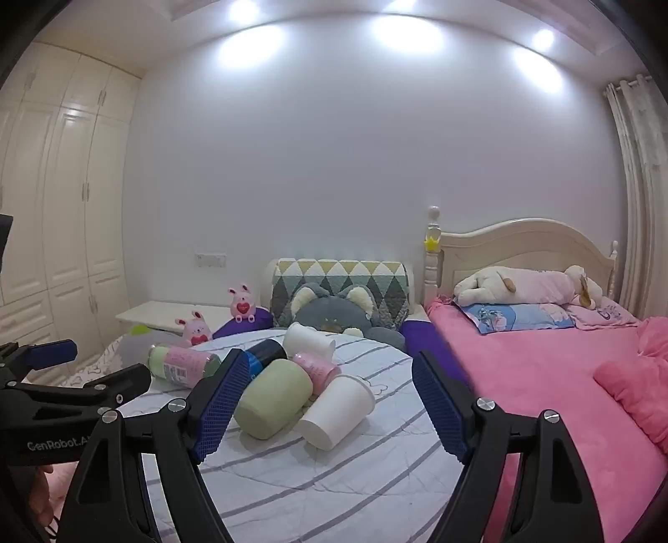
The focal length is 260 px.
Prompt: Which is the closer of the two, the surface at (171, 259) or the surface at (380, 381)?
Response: The surface at (380, 381) is closest.

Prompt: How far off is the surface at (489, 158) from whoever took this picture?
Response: Maybe 109.3 centimetres.

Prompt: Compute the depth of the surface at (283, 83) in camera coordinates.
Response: Depth: 114.6 centimetres.

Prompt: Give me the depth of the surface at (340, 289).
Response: It's 116.9 centimetres away.

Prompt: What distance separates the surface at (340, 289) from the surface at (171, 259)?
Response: Just about 117.9 centimetres.

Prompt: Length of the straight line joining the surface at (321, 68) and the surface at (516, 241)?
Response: approx 147.9 centimetres

